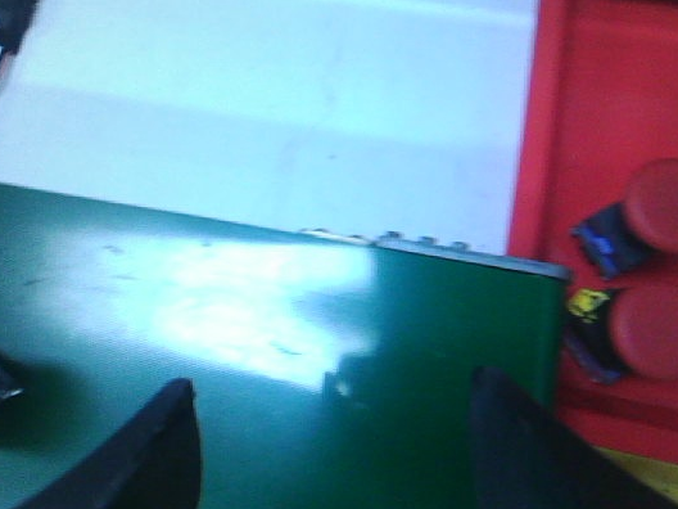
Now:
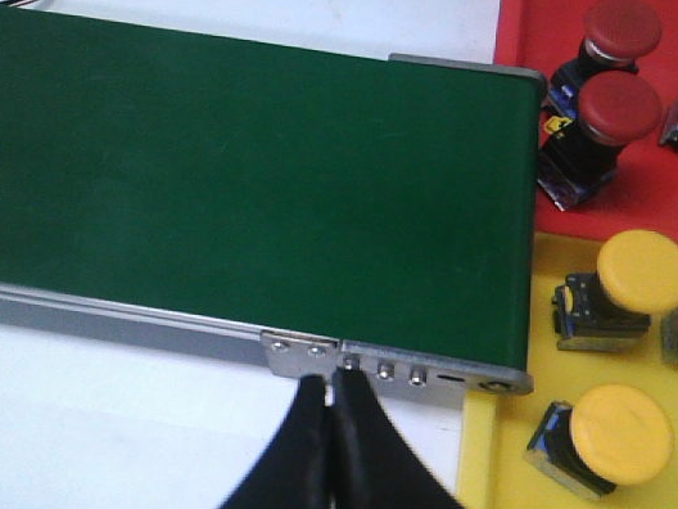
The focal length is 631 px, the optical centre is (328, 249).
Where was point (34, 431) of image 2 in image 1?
out of view
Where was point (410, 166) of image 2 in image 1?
[395, 403]
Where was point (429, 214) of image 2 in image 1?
[415, 470]
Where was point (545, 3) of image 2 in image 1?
[592, 77]
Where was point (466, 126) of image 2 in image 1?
[466, 348]
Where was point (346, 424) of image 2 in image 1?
on the gripper
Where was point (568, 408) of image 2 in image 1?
out of view
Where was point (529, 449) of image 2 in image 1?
out of view
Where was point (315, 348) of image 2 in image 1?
out of view
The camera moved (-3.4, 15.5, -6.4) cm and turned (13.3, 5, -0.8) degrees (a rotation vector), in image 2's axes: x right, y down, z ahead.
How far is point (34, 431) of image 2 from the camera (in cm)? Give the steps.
Match in image 1: out of view, so can't triangulate
Estimated depth ≈ 31.6 cm
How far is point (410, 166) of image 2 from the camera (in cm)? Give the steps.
Match in image 1: (395, 403)
Lens distortion: small
With the camera's turn undone = (395, 403) rotated by (-13.3, -5, 0.8) degrees = (340, 570)
Shift in y = 570 − 166 = 404 px
Pixels from centre = 570 − 249 = 321 px
Depth = (focal length × move down − pixels from centre × move ahead) ÷ shift = (631 × 15.5 − 321 × (-6.4)) ÷ 404 = (9780.5 − (-2054.4)) ÷ 404 = 11834.9 ÷ 404 = 29.3 cm
